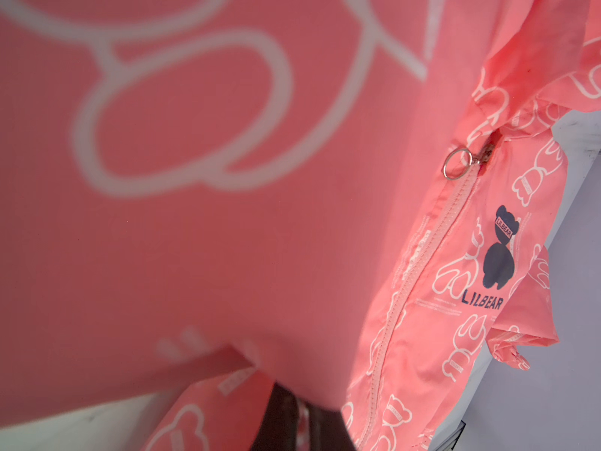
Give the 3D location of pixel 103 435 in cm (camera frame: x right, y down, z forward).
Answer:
(-7.7, 7.7, 10.2)

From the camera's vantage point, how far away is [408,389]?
0.241 metres

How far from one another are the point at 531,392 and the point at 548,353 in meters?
0.097

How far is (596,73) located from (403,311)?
20.7cm

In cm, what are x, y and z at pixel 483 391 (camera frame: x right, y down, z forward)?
(47.9, 40.5, 64.6)

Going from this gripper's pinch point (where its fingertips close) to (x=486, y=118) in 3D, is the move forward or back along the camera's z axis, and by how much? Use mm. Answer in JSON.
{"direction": "forward", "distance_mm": 61}

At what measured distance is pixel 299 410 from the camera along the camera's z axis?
0.068 meters

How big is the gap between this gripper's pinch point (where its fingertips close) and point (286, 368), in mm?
12

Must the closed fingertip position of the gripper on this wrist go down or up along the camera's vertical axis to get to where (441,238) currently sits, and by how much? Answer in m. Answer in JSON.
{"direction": "up", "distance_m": 0.040}

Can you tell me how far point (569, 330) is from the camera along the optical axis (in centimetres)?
53.7

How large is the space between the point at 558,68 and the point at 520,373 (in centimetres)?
73.2

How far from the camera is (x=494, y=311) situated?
0.827 feet

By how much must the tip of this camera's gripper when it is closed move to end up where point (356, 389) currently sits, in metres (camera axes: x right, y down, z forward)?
(0.039, 0.066, 0.094)

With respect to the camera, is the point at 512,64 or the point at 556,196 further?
the point at 556,196

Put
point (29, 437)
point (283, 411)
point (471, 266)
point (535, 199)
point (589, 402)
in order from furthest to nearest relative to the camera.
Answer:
point (589, 402), point (535, 199), point (471, 266), point (29, 437), point (283, 411)

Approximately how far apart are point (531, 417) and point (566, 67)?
0.768m

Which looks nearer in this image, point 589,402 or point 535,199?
point 535,199

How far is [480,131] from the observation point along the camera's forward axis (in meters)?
0.164

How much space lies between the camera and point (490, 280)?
0.227 m

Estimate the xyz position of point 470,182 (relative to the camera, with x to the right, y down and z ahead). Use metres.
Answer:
(0.126, -0.030, 0.183)

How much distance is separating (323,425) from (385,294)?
0.403ft

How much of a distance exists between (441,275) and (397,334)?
0.196ft

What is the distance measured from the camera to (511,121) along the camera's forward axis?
182mm

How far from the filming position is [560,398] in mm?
534

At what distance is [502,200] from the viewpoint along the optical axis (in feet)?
0.731

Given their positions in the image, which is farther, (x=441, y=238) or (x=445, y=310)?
(x=445, y=310)

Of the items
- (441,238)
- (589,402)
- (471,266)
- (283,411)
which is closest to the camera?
(283,411)
